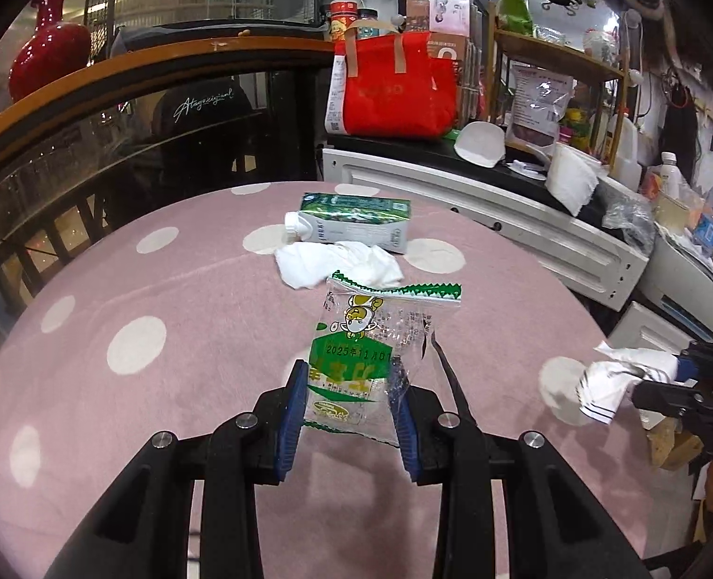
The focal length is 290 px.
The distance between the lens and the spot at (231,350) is 20.9 centimetres.
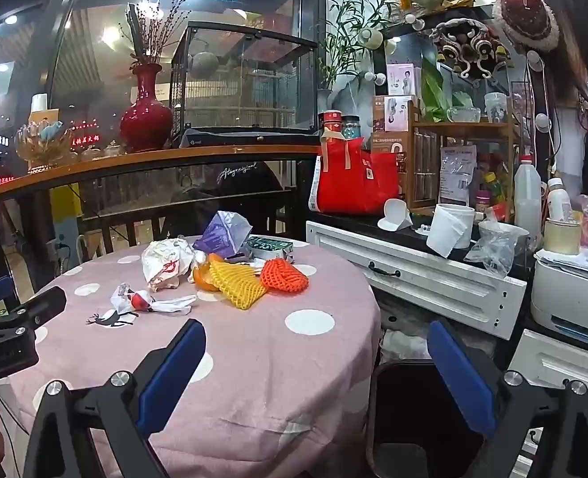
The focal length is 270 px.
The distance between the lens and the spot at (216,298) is 46.1 centimetres.
